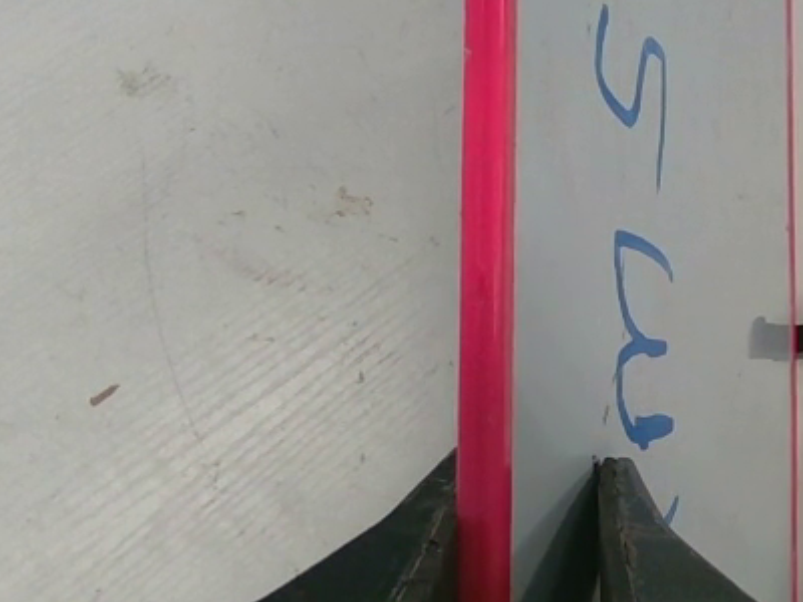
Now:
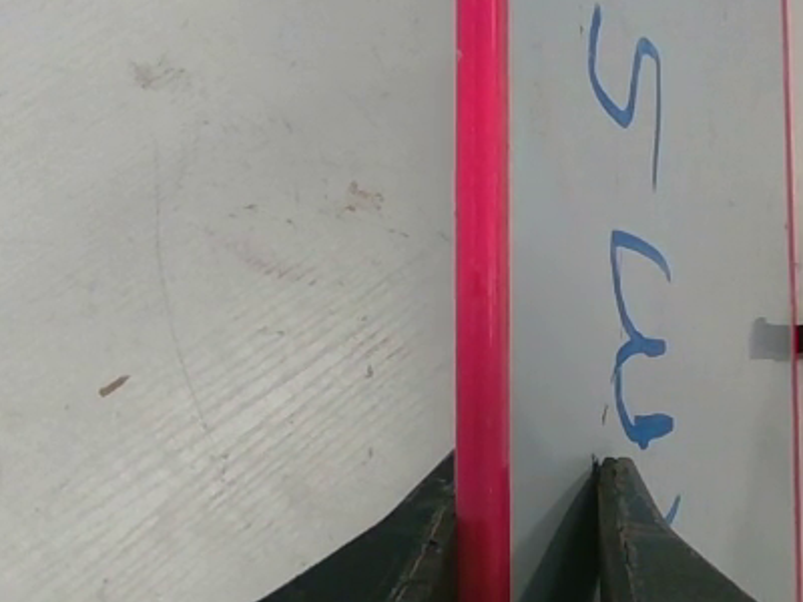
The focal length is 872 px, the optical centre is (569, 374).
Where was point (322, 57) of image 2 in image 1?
[308, 61]
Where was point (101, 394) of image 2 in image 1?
[91, 403]
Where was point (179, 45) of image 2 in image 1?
[165, 51]
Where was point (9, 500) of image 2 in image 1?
[0, 511]
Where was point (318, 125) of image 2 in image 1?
[305, 130]
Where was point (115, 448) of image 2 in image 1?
[106, 457]
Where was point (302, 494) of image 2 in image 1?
[294, 501]
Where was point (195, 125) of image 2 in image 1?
[182, 132]
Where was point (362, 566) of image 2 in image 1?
on the gripper
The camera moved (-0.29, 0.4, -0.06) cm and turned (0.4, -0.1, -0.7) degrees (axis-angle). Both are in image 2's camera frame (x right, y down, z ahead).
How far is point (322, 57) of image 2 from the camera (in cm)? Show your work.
In image 1: (308, 61)
Lens distortion: small
Corrected for the turn = (308, 61) rotated by (-0.4, 0.1, 0.7) degrees = (314, 65)
Parallax in x = 314 - 322 = -8 px, too small to triangulate
Estimated depth ≈ 37.5 cm
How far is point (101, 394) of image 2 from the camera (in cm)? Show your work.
In image 1: (91, 403)
Lens distortion: small
Corrected for the turn = (91, 403) rotated by (-0.4, 0.1, 0.7) degrees = (93, 403)
Parallax in y = 403 - 394 = 9 px, too small to triangulate
Estimated depth ≈ 34.7 cm
